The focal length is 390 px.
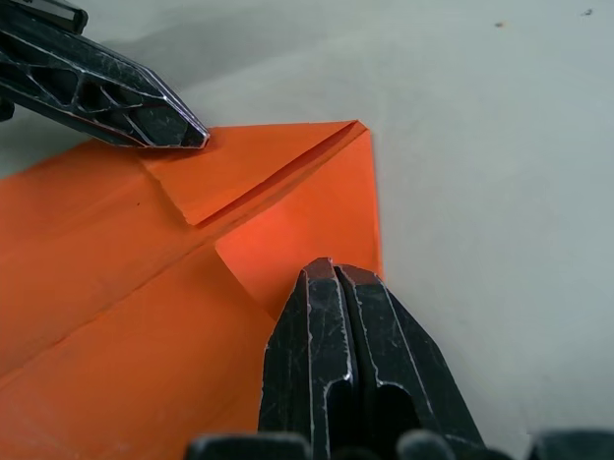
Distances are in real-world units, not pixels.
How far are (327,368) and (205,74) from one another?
147mm

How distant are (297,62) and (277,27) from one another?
0.026 metres

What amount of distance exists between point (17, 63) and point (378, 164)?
114 mm

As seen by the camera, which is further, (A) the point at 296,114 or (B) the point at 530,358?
(A) the point at 296,114

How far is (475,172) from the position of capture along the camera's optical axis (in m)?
0.122

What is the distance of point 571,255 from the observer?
0.103 meters

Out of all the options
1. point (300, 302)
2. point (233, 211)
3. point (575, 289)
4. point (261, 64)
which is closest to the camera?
point (300, 302)

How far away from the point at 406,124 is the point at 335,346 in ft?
0.328

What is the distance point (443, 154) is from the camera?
12.9 centimetres

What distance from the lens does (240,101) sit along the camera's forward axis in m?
0.156

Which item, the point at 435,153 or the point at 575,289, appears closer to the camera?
the point at 575,289

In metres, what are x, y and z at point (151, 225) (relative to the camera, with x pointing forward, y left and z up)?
(0.122, 0.050, 0.001)

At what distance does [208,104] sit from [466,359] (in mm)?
132

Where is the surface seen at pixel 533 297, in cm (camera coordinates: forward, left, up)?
(9.9, -6.0, -1.8)

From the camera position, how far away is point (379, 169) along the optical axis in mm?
127

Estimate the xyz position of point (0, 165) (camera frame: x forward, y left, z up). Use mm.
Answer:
(143, 117, 25)

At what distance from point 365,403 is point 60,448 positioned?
0.079m

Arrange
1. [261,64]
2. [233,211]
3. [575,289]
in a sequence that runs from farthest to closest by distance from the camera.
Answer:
1. [261,64]
2. [233,211]
3. [575,289]

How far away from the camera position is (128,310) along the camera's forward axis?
107mm

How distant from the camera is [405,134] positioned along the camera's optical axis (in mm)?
136

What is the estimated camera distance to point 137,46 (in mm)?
179

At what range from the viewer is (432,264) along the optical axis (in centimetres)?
10.7

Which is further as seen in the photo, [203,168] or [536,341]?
[203,168]
